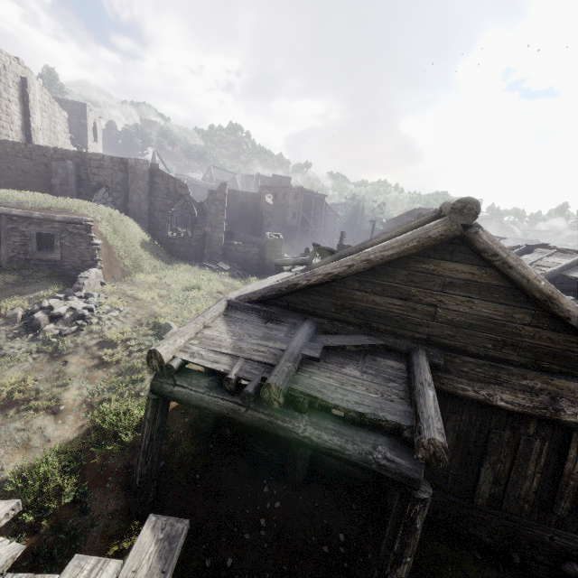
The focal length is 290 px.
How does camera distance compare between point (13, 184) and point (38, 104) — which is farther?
point (38, 104)

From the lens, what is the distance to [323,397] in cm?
442

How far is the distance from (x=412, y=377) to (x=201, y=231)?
792 inches

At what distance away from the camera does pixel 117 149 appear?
7669cm

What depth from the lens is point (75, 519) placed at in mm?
5652

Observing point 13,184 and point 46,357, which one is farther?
point 13,184

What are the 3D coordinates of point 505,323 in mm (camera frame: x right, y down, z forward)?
(3903, 627, 5215)

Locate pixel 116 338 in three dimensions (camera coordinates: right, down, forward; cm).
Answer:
(-614, 175, 1027)

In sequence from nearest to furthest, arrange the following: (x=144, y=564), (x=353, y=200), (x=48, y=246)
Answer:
(x=144, y=564)
(x=48, y=246)
(x=353, y=200)

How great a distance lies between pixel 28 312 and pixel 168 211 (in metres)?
12.6

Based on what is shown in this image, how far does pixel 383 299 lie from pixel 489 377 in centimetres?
241

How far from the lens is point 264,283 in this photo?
8.64 m

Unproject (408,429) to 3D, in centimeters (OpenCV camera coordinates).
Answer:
(168, 197, 405)

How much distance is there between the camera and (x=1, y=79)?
776 inches

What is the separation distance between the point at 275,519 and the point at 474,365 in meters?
5.12

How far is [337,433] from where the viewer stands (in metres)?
4.22

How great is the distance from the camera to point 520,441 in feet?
17.5

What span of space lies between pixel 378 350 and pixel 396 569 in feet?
10.7

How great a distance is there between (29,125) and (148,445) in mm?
28786

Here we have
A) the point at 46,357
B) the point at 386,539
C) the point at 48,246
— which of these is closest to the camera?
the point at 386,539

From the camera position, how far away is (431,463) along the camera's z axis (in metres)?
3.79

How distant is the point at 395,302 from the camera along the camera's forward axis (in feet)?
19.0

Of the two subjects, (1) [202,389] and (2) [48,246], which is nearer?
(1) [202,389]
